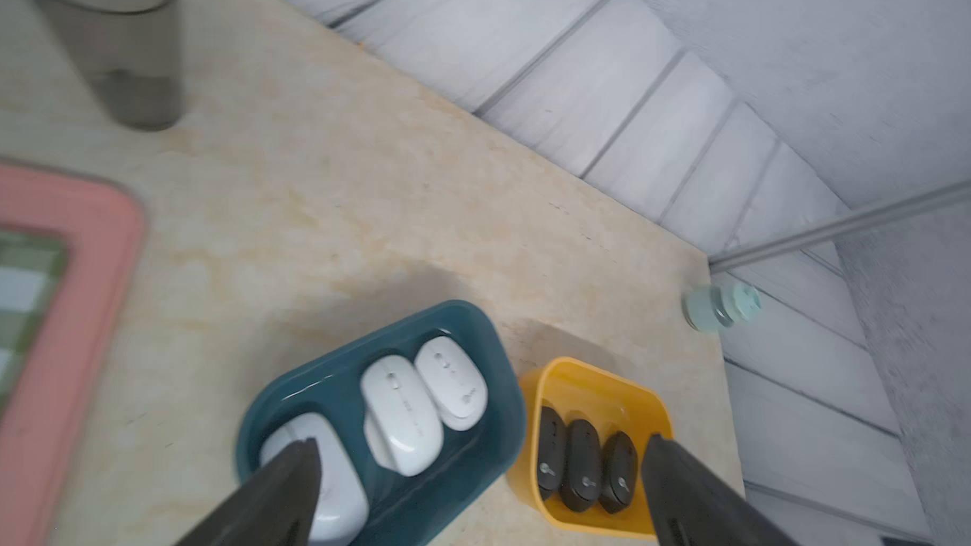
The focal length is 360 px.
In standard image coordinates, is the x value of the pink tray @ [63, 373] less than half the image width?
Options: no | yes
yes
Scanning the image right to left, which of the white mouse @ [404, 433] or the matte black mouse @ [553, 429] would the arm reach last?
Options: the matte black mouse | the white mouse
the white mouse
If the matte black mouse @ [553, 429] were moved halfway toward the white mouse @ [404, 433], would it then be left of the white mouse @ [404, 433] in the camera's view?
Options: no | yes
no
